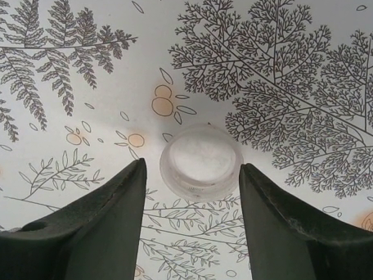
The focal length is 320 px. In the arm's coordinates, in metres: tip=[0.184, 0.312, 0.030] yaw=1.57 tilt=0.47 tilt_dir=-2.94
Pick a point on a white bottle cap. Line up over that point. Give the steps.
White bottle cap: pixel (201, 164)
Spot straight below the gripper: (197, 148)
Error right in the picture: about 0.003 m
Error up in the picture: about -0.009 m
Picture right, in the arm's axes = (cos(yaw), sin(yaw)) = (cos(1.57), sin(1.57)) = (0.001, 1.000)
Picture up, in the arm's axes = (-sin(yaw), cos(yaw)) = (-1.000, 0.001)
Move = error right * picture right + error up * picture up = 0.003 * (0.001, 1.000) + (-0.009) * (-1.000, 0.001) = (0.009, 0.003) m
Target = tip + move = (0.184, 0.312) + (0.009, 0.003) = (0.193, 0.315) m
Length of the move = sqrt(0.009^2 + 0.003^2) = 0.009 m
Lined up before the move (within 0.02 m)? 0.009 < 0.02, so yes
